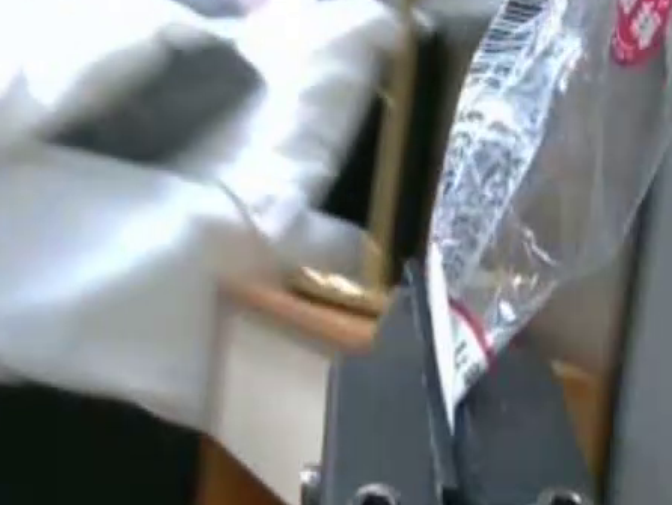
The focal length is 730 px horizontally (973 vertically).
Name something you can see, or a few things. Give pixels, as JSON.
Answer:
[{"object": "clear wrapper", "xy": [574, 95]}, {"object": "lamp", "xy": [401, 35]}]

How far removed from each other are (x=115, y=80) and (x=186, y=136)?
172 mm

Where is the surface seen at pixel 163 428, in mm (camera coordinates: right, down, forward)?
(-228, 177, 978)

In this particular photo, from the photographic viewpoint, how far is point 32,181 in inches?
32.61

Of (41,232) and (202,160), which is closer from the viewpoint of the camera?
(41,232)

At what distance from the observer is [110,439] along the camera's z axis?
36.82 inches

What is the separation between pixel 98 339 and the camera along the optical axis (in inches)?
33.80

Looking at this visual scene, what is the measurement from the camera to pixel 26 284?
81.0 centimetres

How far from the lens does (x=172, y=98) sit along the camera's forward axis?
1.020 metres

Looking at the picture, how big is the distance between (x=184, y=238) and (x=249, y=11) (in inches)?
25.77

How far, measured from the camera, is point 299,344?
78.3 centimetres

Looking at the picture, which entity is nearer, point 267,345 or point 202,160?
point 267,345

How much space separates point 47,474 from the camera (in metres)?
0.890

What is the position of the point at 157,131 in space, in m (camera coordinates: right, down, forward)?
(-0.242, -0.121, 1.034)

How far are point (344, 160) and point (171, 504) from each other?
458 mm

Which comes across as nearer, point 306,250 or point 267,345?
point 267,345

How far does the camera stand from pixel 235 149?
1.051 m

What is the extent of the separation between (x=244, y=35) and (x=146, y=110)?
0.214 metres
